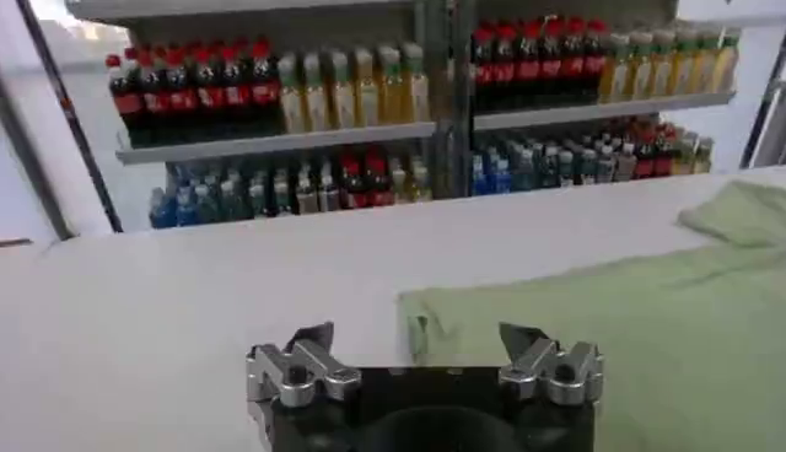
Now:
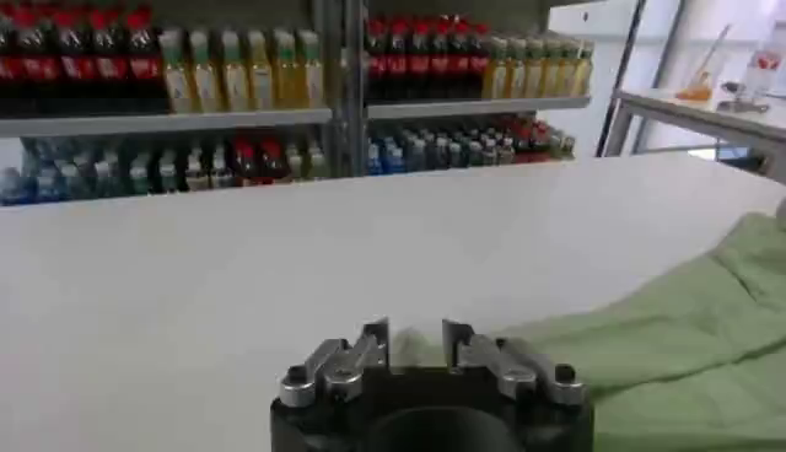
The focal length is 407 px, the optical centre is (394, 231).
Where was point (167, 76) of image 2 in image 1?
[283, 99]
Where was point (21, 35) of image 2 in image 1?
[168, 72]
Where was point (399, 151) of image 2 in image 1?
[505, 162]
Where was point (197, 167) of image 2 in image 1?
[306, 184]
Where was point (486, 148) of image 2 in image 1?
[603, 155]
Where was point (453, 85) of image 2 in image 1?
[566, 89]
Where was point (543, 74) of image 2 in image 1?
[673, 69]
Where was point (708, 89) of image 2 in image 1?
out of view
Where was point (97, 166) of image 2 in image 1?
[223, 185]
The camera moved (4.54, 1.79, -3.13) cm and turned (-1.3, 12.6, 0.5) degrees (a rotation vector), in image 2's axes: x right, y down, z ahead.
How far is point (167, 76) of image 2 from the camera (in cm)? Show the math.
Same point in image 1: (283, 99)
Lens distortion: small
Corrected for the turn = (283, 99) rotated by (1.3, -12.6, -0.5) degrees = (176, 77)
Shift in x = 176 − 167 = 9 px, too small to triangulate
Depth ≈ 105.2 cm
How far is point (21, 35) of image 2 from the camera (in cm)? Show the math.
Same point in image 1: (168, 72)
Lens distortion: small
Corrected for the turn = (168, 72) rotated by (1.3, -12.6, -0.5) degrees = (27, 36)
Shift in x = 27 − 21 = 6 px, too small to triangulate
Depth ≈ 92.5 cm
